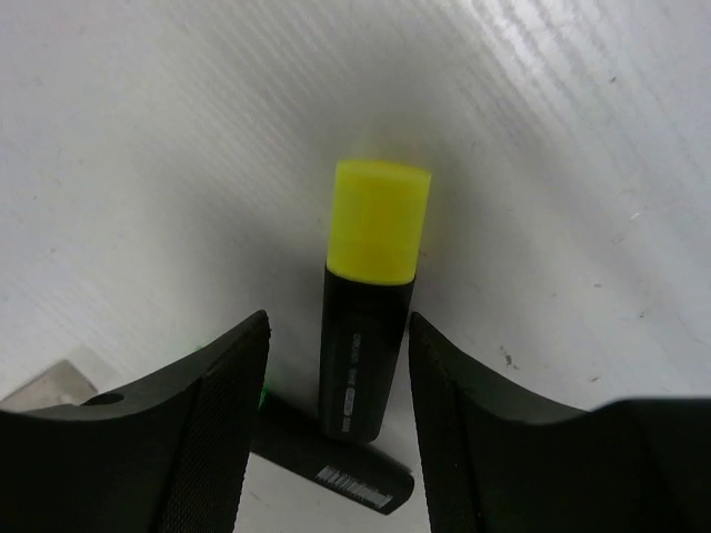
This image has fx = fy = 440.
Can you estimate how wide the yellow-capped marker @ (381, 194) actually is?
Answer:
26 millimetres
